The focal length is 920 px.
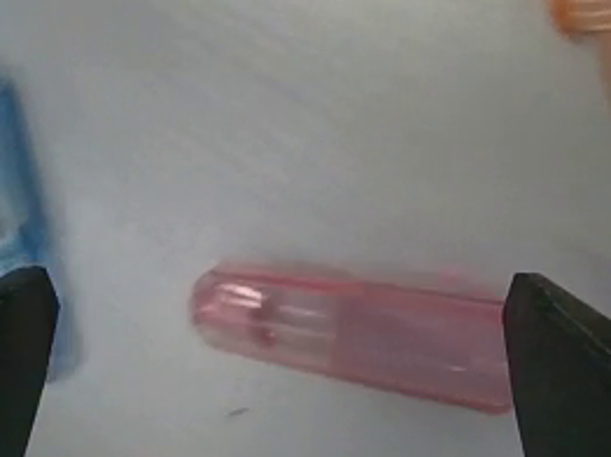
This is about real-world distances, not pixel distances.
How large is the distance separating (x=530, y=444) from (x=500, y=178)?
0.097 m

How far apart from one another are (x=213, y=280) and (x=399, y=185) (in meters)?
0.053

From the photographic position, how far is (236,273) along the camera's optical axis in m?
0.236

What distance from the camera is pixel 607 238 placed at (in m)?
0.217

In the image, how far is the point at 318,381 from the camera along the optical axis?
0.241 metres

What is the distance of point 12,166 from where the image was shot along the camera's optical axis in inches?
9.37

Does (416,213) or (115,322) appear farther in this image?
(115,322)

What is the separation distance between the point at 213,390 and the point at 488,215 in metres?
0.087

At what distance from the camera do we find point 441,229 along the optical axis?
22.6 centimetres

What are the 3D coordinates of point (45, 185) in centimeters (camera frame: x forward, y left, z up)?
(24.6, 7.0, 1.2)

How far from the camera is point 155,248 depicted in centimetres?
24.3

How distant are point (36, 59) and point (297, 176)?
77mm

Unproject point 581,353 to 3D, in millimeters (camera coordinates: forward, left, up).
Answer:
(109, -33, -15)

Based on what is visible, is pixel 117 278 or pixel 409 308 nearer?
pixel 409 308

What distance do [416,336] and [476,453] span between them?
0.122ft

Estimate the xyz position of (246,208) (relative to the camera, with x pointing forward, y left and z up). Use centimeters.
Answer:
(23.5, 1.5, 0.5)

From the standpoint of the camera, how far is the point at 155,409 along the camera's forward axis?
253mm

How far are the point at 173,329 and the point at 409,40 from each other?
0.098 meters

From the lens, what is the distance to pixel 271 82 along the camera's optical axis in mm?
228

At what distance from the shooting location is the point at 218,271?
9.41 inches

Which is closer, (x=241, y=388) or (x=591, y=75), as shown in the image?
(x=591, y=75)
